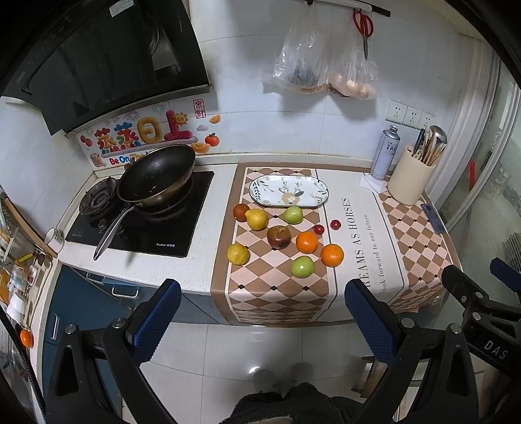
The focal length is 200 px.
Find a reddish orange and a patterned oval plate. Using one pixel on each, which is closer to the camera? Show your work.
Reddish orange: pixel (306, 242), depth ≈ 52.4 cm
Patterned oval plate: pixel (268, 190), depth ≈ 70.8 cm
Comparison: 52.4 < 70.8
Closer: reddish orange
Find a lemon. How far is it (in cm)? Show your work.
Pixel: (237, 253)
Opposite edges: (227, 249), (248, 259)
Size in pixels = √((248 - 227)² + (259 - 249)²) = 23 px
True size ≈ 6.0 cm
Distance = focal length · true size / size in pixels = 200 · 6.0 / 23 = 52.2 cm
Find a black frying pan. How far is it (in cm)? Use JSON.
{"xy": [160, 173], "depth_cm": 70.3}
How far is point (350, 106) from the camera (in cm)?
60.6
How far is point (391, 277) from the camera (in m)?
0.48
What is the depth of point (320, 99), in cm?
60.2
